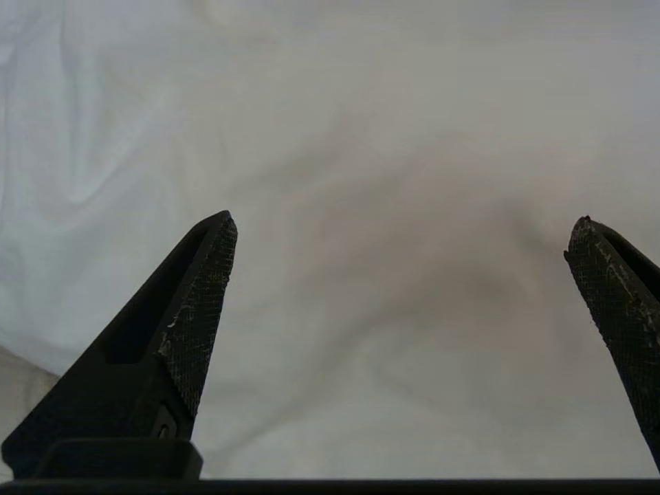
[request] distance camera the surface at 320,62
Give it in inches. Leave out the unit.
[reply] 9.3
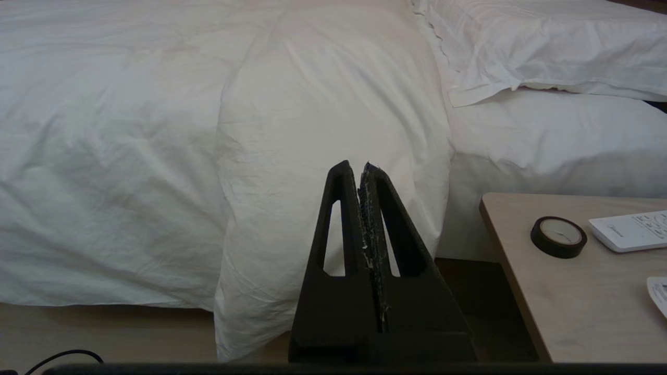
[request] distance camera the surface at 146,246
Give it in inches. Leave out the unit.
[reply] 23.1
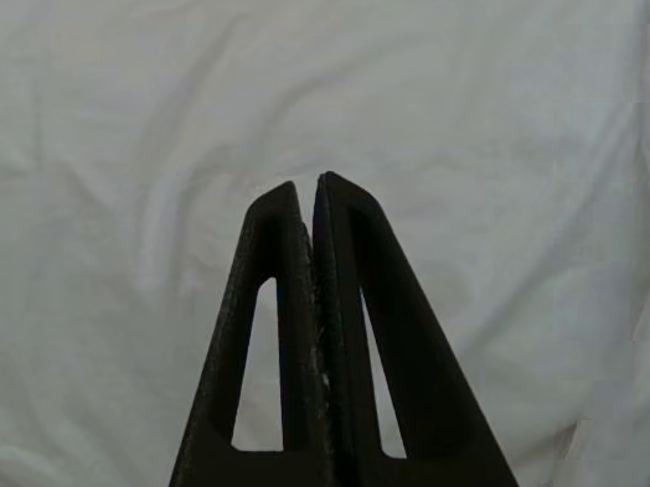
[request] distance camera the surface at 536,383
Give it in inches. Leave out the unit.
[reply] 17.6
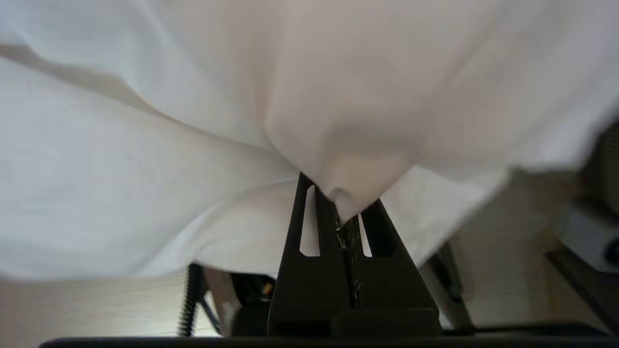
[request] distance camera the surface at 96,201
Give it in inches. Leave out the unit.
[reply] 8.0
